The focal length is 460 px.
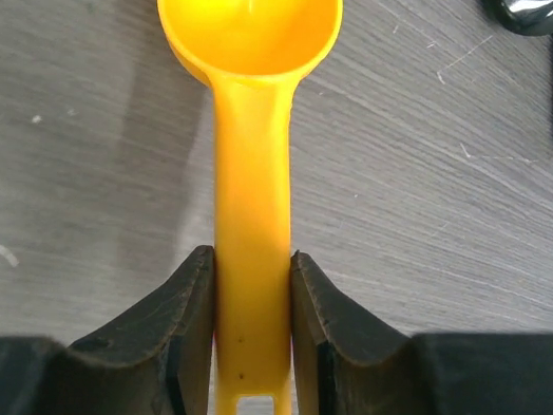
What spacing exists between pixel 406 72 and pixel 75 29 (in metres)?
0.156

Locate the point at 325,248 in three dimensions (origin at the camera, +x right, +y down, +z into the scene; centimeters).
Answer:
(2.5, 2.1, 23.4)

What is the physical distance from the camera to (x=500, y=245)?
305 mm

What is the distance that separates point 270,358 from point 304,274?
2.9cm

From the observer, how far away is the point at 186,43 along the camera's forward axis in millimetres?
137

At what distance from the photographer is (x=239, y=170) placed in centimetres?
13.4

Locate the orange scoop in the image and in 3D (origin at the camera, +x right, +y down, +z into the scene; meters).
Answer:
(248, 12), at (-0.010, -0.067, 0.155)

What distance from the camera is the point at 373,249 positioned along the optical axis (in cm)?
25.0

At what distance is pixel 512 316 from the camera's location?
332 millimetres

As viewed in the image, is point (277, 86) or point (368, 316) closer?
point (368, 316)

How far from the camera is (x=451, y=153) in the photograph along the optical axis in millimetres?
261

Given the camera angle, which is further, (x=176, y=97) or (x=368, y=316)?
(x=176, y=97)

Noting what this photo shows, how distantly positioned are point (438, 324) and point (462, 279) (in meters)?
0.033

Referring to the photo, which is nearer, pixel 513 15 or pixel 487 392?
pixel 487 392

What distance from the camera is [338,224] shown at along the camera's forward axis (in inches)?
9.21

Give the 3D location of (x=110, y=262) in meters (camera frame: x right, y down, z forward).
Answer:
(-0.067, 0.022, 0.182)

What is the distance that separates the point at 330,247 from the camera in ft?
0.771

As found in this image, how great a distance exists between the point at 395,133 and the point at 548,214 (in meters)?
0.161
